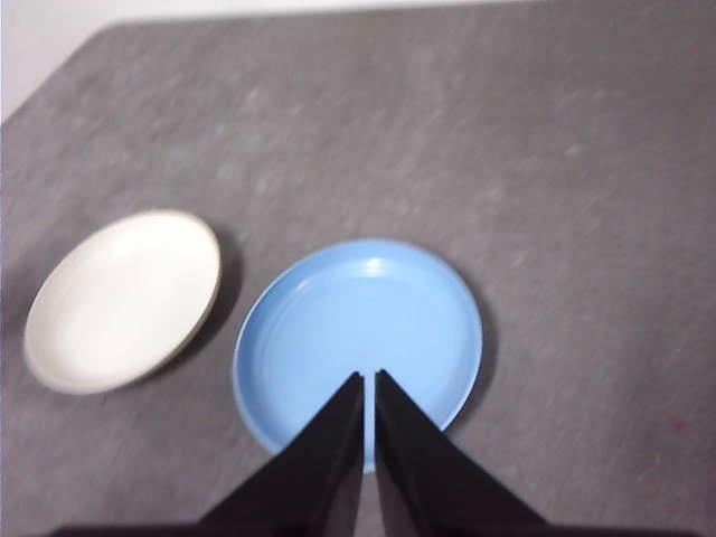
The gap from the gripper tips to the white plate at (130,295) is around 449 mm.
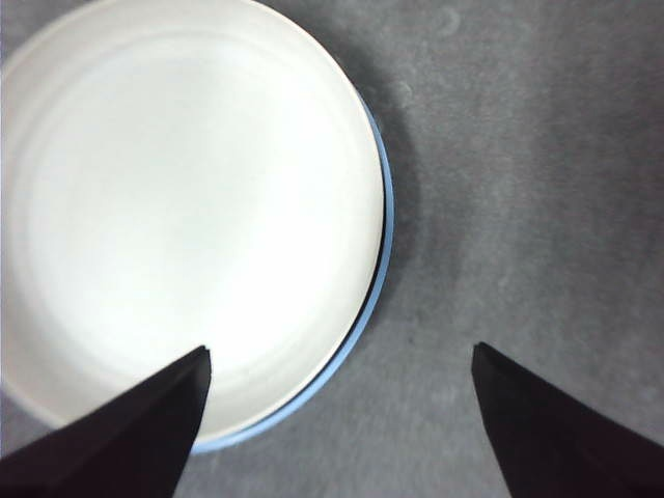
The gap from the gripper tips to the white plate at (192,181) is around 151 mm.
